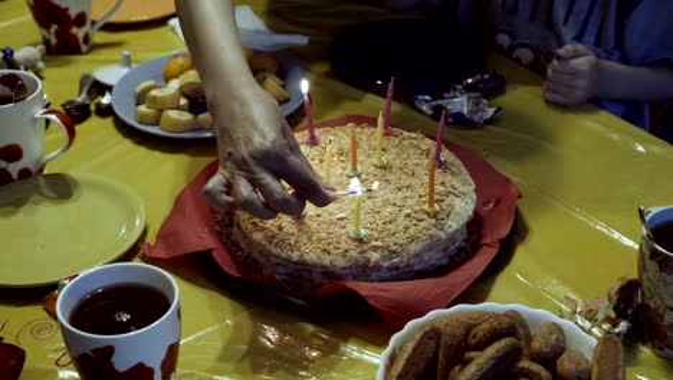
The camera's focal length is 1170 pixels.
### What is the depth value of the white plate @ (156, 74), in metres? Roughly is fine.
1.45

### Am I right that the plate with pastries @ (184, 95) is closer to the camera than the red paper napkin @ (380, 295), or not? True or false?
false

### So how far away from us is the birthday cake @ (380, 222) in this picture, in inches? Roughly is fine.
45

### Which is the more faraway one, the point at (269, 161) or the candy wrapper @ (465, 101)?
candy wrapper @ (465, 101)

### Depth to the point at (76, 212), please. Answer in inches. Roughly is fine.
47

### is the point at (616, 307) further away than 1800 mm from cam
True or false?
false

